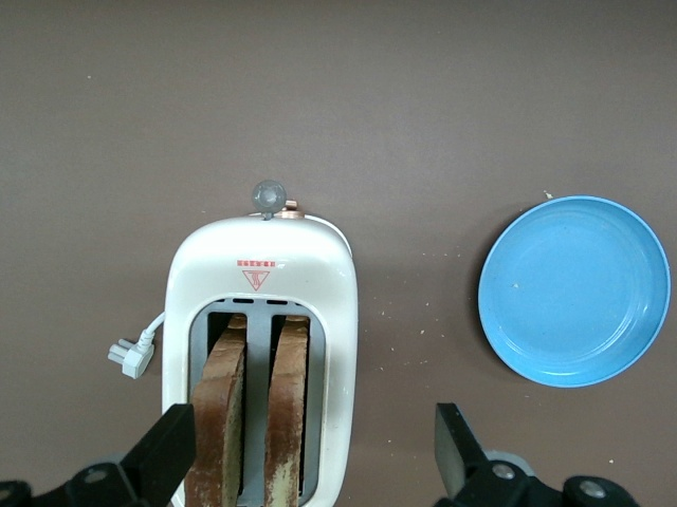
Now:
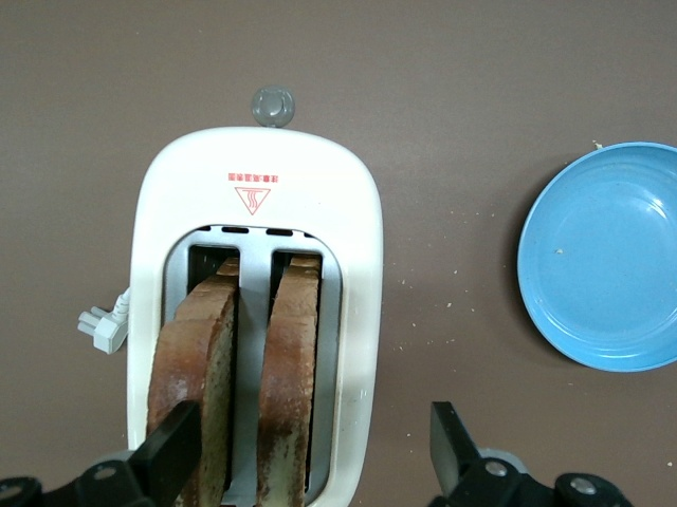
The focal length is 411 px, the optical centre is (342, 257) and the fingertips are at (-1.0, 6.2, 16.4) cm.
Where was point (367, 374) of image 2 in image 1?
[346, 407]
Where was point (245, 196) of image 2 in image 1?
[250, 277]
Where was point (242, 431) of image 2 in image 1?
[251, 451]
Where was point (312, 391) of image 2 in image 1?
[302, 431]
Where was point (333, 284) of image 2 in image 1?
[319, 340]
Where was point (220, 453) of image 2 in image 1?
[235, 471]
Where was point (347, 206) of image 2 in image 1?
[328, 282]
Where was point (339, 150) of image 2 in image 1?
[322, 237]
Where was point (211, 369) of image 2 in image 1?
[229, 414]
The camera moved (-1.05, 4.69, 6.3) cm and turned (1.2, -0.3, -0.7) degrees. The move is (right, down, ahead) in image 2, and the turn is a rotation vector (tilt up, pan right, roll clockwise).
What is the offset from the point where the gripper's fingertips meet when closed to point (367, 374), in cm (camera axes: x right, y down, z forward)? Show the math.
Match in image 1: (346, 407)
Lens distortion: small
Corrected for the turn = (346, 407) rotated by (-1.2, 0.3, 0.7) degrees = (346, 417)
Disparity in y = 417 - 374 = 43 px
Pixels from centre = 417 - 257 = 160 px
Depth = (focal length * move down - pixels from centre * move ahead) / disparity = (411 * 4.69 - 160 * 6.3) / 43 = (1927.59 - 1008) / 43 = 919.59 / 43 = 21.4 cm
Right of the camera = (x - centre x) * depth / focal length = (367 - 342) * 21.4 / 411 = 1.3 cm
Down from the camera = (y - centre y) * depth / focal length = (374 - 257) * 21.4 / 411 = 6.1 cm
Offset = (right, down, depth) - fingertips = (1.3, 6.1, 21.4) - (-1.0, 6.2, 16.4) = (2.3, -0.1, 5.0) cm
Between the fingers? no
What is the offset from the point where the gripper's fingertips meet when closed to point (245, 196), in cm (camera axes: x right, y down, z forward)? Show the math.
Match in image 1: (250, 277)
Lens distortion: small
Corrected for the turn = (250, 277) rotated by (-1.2, 0.3, 0.7) degrees = (252, 284)
Disparity in y = 284 - 196 = 88 px
Pixels from centre = 284 - 257 = 27 px
Depth = (focal length * move down - pixels from centre * move ahead) / disparity = (411 * 4.69 - 27 * 6.3) / 88 = (1927.59 - 170.1) / 88 = 1757.49 / 88 = 20.0 cm
Right of the camera = (x - centre x) * depth / focal length = (245 - 342) * 20.0 / 411 = -4.7 cm
Down from the camera = (y - centre y) * depth / focal length = (196 - 257) * 20.0 / 411 = -3.0 cm
Offset = (right, down, depth) - fingertips = (-4.7, -3.0, 20.0) - (-1.0, 6.2, 16.4) = (-3.7, -9.2, 3.6) cm
Between the fingers? no
